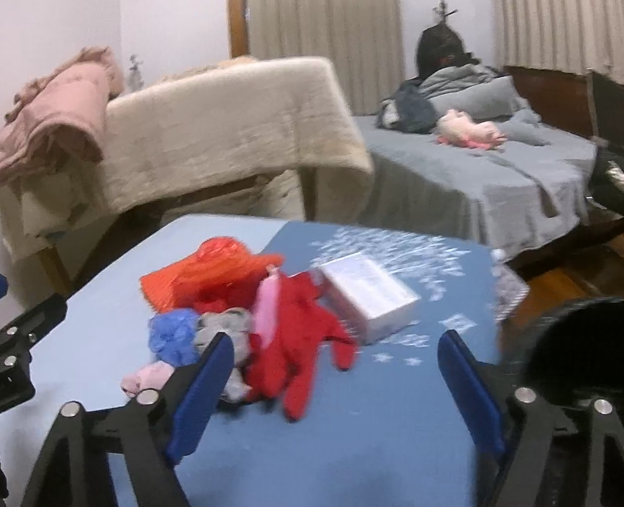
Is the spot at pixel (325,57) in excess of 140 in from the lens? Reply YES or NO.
NO.
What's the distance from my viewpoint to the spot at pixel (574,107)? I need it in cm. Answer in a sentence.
Seen from the camera, the spot at pixel (574,107) lies at a depth of 158.8 cm.
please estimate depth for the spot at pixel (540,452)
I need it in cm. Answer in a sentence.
In this image, the depth of the spot at pixel (540,452) is roughly 4.1 cm.
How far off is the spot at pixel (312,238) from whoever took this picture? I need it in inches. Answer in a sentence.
The range from the camera to the spot at pixel (312,238) is 17.6 in.
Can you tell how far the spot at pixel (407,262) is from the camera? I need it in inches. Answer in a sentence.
The range from the camera to the spot at pixel (407,262) is 14.6 in.
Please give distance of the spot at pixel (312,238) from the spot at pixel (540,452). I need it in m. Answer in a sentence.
A string stretched from the spot at pixel (312,238) to the spot at pixel (540,452) would measure 0.415 m.
